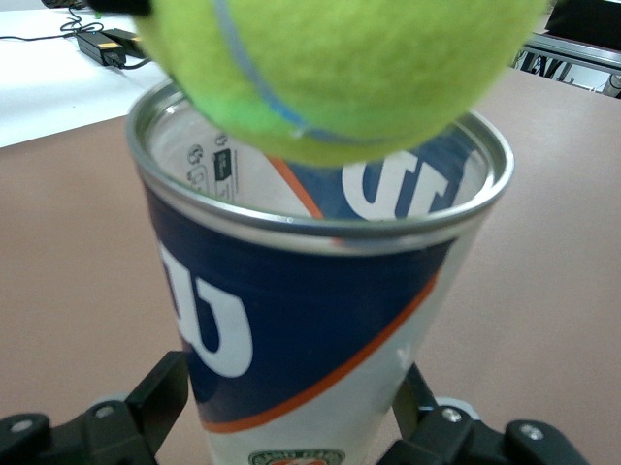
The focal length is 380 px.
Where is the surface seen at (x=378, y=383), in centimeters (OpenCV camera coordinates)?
(1.8, 4.1, 10.4)

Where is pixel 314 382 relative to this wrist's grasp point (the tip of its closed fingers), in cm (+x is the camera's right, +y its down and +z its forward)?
(1.1, -2.6, -7.2)

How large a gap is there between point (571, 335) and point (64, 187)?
0.492m

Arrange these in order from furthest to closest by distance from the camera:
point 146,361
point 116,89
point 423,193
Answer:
point 116,89 → point 146,361 → point 423,193

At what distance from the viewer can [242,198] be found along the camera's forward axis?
147 millimetres

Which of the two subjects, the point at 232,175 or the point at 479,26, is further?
the point at 232,175

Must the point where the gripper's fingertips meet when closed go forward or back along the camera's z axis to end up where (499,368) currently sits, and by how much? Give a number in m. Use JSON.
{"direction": "forward", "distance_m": 0.110}

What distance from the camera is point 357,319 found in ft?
0.264

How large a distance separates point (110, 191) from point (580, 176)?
0.598 m

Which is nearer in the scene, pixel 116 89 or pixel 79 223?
pixel 79 223

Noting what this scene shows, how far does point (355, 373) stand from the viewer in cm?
9.4

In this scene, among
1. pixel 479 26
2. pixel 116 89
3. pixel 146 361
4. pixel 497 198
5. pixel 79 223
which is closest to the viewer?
pixel 479 26

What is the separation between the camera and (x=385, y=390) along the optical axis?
0.112 meters

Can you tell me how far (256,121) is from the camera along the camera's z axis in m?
0.073

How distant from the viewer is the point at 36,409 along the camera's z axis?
22.1cm

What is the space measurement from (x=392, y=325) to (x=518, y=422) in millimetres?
56

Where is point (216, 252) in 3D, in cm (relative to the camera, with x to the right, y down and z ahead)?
(-1.9, 0.3, 7.4)

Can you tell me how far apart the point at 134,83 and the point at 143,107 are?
0.621 m

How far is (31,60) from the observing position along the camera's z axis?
654 millimetres

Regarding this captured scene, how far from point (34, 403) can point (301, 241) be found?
0.813 feet

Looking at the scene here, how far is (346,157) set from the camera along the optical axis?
8.4 centimetres

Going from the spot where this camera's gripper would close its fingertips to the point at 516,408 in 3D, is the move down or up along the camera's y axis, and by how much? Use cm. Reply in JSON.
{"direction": "down", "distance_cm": 5.4}

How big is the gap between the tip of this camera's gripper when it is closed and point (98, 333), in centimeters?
17.2

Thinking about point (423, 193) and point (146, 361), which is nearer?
point (423, 193)

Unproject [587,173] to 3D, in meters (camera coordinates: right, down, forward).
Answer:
(0.389, -0.089, 0.529)

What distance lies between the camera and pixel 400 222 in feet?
0.229

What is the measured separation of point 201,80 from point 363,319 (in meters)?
0.058
